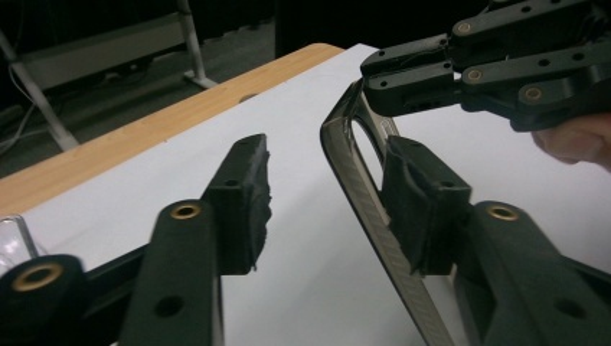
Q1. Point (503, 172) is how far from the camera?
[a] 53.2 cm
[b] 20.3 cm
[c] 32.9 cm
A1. c

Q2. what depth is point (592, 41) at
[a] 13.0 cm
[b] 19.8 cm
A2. a

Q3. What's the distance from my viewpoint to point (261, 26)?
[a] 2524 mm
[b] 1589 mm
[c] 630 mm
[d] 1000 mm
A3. a

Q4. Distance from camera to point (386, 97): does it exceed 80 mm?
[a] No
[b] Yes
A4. b

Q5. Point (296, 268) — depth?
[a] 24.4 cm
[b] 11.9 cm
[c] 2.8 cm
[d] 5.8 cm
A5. a

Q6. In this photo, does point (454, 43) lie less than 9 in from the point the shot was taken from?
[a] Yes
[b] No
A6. a

